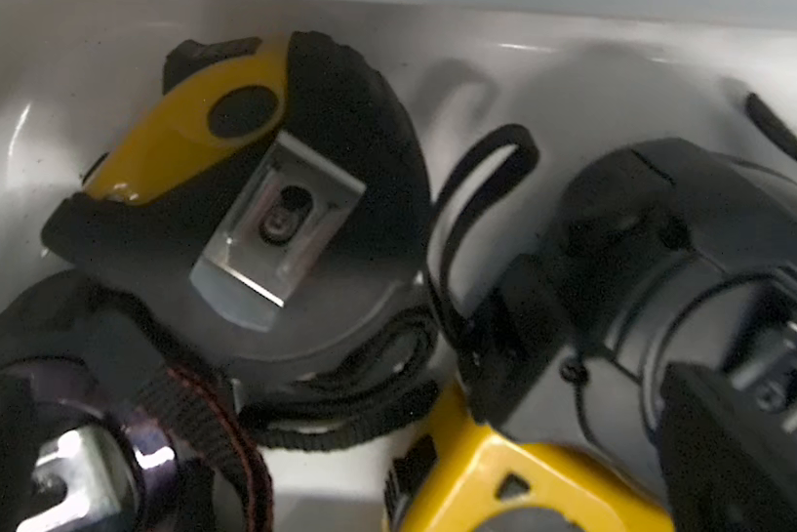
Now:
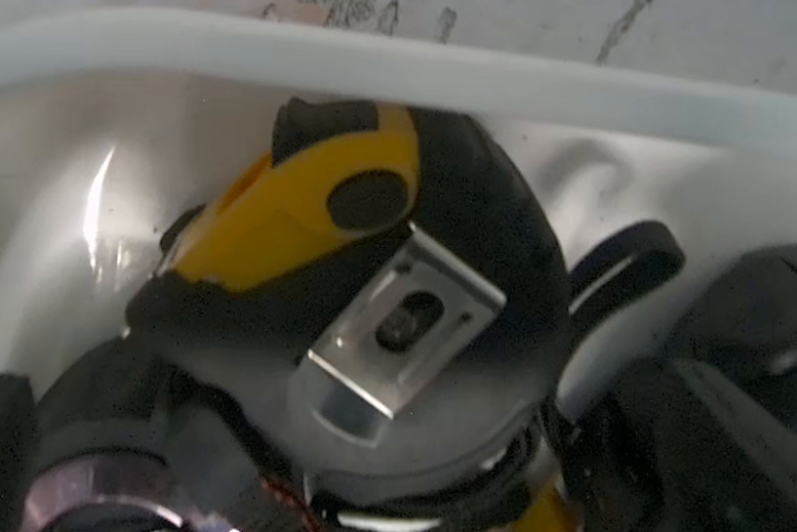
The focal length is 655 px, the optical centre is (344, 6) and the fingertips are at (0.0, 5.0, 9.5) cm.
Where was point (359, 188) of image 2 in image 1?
[235, 103]
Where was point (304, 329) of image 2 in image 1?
[198, 233]
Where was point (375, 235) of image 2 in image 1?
[250, 143]
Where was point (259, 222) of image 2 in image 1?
[154, 142]
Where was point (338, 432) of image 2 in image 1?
[236, 323]
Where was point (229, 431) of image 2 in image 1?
[139, 331]
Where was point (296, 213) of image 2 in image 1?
[182, 130]
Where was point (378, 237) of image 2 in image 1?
[253, 145]
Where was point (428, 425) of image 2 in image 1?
[314, 309]
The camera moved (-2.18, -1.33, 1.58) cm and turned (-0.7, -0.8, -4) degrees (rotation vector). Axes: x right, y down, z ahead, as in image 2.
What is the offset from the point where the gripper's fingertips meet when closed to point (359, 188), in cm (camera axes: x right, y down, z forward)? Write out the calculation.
In image 1: (235, 103)
Lens distortion: small
Corrected for the turn = (235, 103) rotated by (0.7, 0.8, 4) degrees = (238, 87)
Parallax in x = 238 − 359 = -121 px
Pixels from centre = 238 − 344 = -106 px
Depth = (focal length × move right − pixels from centre × move ahead) / parallax = (655 × (-2.18) − (-106) × 1.58) / (-121) = (-1427.9 − (-167.48)) / (-121) = -1260.42 / (-121) = 10.4 cm
Right of the camera ≈ 0.2 cm
Down from the camera ≈ 2.7 cm
From the fingertips = (right, down, depth) − fingertips = (0.2, 2.7, 10.4) − (0.0, 5.0, 9.5) = (0.2, -2.3, 0.9) cm
Between the fingers? no
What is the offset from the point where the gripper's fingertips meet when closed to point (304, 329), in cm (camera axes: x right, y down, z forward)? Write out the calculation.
In image 1: (198, 233)
Lens distortion: small
Corrected for the turn = (198, 233) rotated by (0.7, 0.8, 4) degrees = (193, 213)
Parallax in y = 213 − 329 = -116 px
Pixels from centre = 213 − 6 = 207 px
Depth = (focal length × move down − pixels from centre × move ahead) / parallax = (655 × (-1.33) − 207 × 1.58) / (-116) = (-871.15 − 327.06) / (-116) = -1198.21 / (-116) = 10.3 cm
Right of the camera ≈ -0.6 cm
Down from the camera ≈ 4.7 cm
From the fingertips = (right, down, depth) − fingertips = (-0.6, 4.7, 10.3) − (0.0, 5.0, 9.5) = (-0.6, -0.3, 0.8) cm
Between the fingers? maybe
